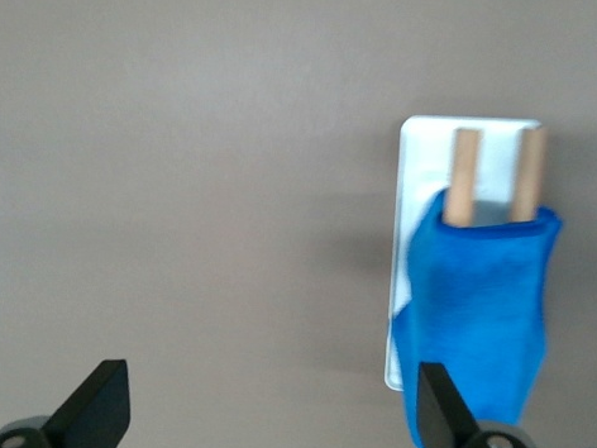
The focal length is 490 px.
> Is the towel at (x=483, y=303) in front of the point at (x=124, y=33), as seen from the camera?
Yes
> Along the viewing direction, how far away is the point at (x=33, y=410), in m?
0.546m
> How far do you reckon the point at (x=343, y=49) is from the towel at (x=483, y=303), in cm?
23.2cm
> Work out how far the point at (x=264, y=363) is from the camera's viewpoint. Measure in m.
0.476m
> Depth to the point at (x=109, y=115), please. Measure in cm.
45.6cm
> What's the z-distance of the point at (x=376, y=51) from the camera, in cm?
39.6cm
